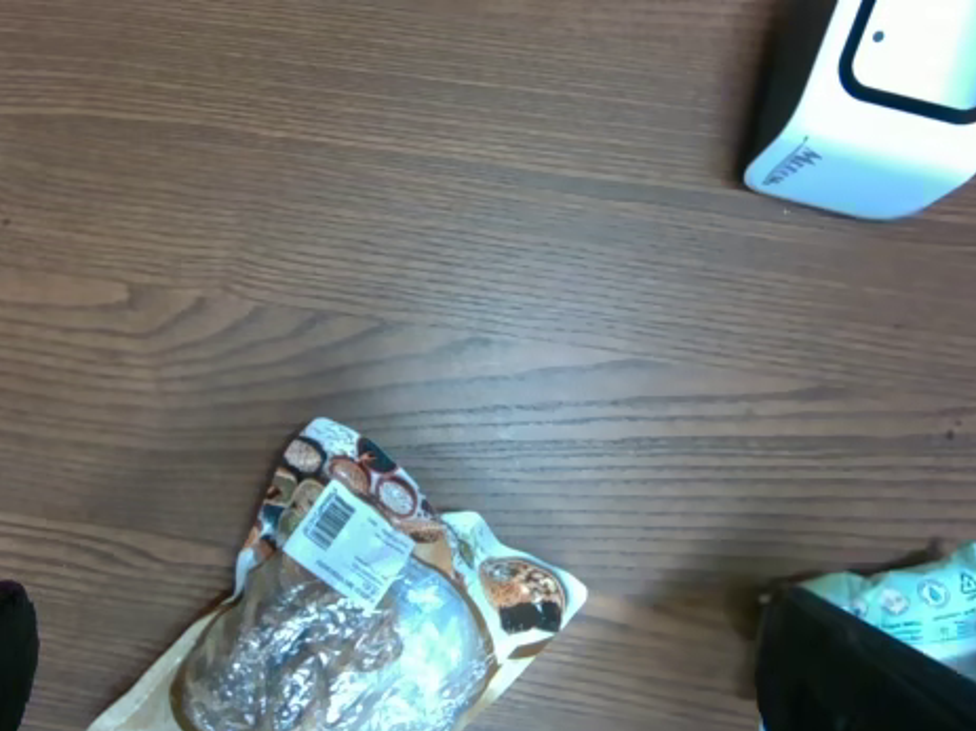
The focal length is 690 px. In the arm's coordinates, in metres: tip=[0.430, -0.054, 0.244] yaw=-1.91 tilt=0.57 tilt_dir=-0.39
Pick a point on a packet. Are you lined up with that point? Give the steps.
Packet: at (386, 620)
Going straight down, the gripper lands at: (369, 508)
Error right in the image ≈ 0.008 m
Error up in the image ≈ -0.050 m
Image right, in the arm's axes = (cos(yaw), sin(yaw)) = (cos(-1.91), sin(-1.91)) = (-0.333, -0.943)
Image up, in the arm's axes = (-sin(yaw), cos(yaw)) = (0.943, -0.333)
Move = error right × image right + error up × image up = 0.008 × (-0.333, -0.943) + (-0.050) × (0.943, -0.333) = (-0.050, 0.009) m
Goal = tip + move = (0.430, -0.054) + (-0.050, 0.009) = (0.380, -0.045) m
Length of the move = √((-0.050)² + 0.009²) = 0.051 m
Lined up (within 0.02 m)? 0.051 ≥ 0.02, so no
